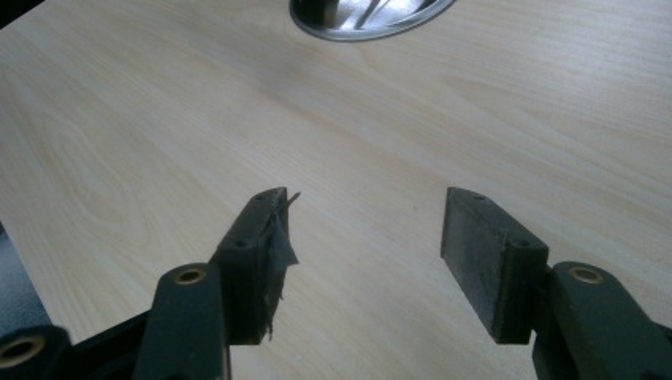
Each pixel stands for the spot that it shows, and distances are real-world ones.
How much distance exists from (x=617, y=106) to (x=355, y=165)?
0.459 feet

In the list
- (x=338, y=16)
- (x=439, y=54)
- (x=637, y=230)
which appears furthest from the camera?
(x=338, y=16)

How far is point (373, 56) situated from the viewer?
0.24 meters

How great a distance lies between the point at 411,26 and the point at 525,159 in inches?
5.03

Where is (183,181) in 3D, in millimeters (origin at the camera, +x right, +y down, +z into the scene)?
(-98, -5, 222)

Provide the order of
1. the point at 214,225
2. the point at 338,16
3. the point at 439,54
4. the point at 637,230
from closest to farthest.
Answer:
the point at 637,230 < the point at 214,225 < the point at 439,54 < the point at 338,16

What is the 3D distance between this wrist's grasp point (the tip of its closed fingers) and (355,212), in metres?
0.07

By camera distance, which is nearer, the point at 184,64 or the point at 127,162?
the point at 127,162

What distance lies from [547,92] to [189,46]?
10.83 inches

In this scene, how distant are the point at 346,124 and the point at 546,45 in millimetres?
131

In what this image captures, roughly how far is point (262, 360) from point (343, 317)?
42mm

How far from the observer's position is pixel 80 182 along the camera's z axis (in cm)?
24.4

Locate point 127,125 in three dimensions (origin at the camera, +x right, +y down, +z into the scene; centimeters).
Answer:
(-16.0, -4.9, 26.3)

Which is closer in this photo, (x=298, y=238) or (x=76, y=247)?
(x=298, y=238)

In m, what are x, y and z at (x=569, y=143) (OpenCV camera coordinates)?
(0.120, -0.024, 0.175)

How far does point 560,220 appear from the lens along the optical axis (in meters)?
0.16

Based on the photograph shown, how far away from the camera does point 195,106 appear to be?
0.836 ft

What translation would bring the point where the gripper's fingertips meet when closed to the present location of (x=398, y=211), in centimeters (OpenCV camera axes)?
(2.4, 0.5, 6.6)

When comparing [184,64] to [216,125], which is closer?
[216,125]

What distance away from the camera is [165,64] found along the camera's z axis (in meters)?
0.29

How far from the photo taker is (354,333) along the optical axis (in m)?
0.15

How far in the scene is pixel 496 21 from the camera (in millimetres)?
227

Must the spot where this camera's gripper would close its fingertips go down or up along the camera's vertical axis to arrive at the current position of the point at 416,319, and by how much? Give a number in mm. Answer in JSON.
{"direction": "down", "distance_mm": 51}

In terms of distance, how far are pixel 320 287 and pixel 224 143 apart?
121 millimetres

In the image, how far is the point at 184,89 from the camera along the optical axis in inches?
10.56

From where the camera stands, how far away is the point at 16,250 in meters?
0.23

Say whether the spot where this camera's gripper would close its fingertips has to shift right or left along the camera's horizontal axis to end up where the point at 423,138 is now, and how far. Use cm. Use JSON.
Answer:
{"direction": "right", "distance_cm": 4.2}
